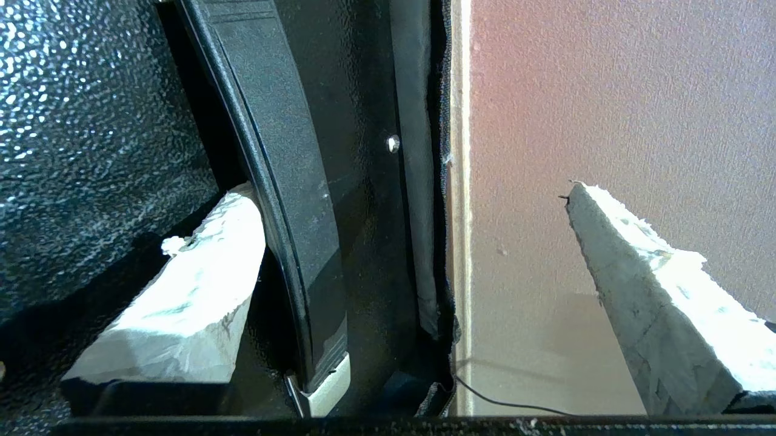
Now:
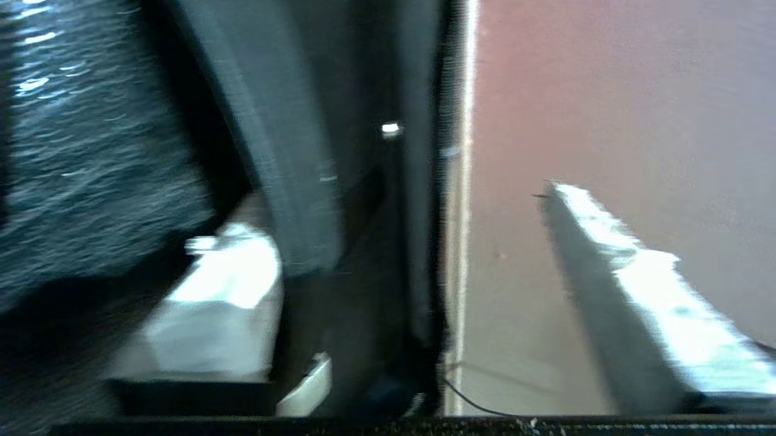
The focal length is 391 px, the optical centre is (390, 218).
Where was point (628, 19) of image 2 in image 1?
[607, 31]
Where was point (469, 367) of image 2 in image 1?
[479, 362]
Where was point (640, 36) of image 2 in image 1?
[618, 45]
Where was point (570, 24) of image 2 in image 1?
[555, 37]
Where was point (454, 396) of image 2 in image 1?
[466, 391]
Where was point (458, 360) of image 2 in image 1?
[468, 356]
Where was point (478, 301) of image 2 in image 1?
[485, 298]
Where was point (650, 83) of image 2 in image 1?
[630, 87]
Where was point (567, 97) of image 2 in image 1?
[556, 103]
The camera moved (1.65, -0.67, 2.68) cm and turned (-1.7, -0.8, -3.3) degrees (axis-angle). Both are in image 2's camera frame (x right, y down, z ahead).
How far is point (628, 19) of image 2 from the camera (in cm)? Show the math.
Same point in image 1: (607, 31)
Lens distortion: small
With the camera's turn undone = (607, 31) rotated by (1.7, 0.8, 3.3) degrees = (628, 28)
Shift in y = 28 - 19 = 9 px, too small to triangulate
Estimated depth: about 27.5 cm
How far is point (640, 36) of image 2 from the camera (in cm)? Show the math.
Same point in image 1: (618, 45)
Lens distortion: small
With the camera's turn undone = (618, 45) rotated by (1.7, 0.8, 3.3) degrees = (639, 43)
Shift in y = 43 - 36 = 7 px, too small to triangulate
Estimated depth: about 27.5 cm
